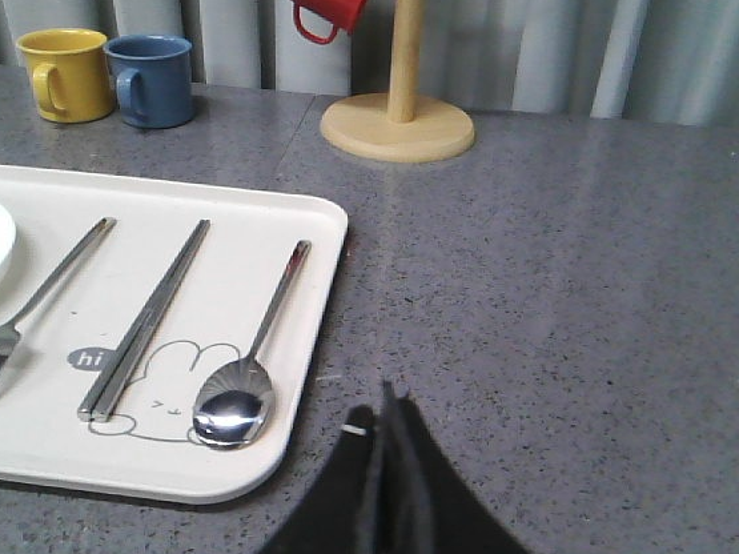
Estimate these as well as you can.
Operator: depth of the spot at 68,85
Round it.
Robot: 59 centimeters
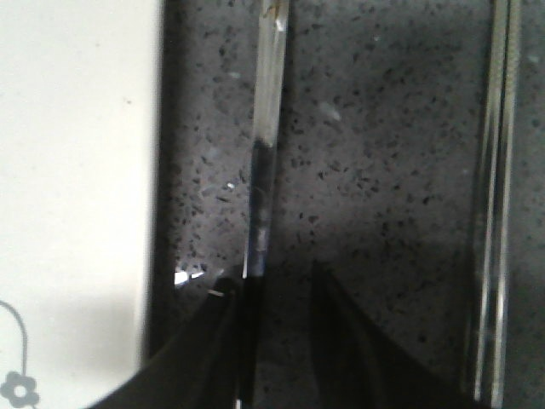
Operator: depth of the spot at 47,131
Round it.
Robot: 13 centimeters
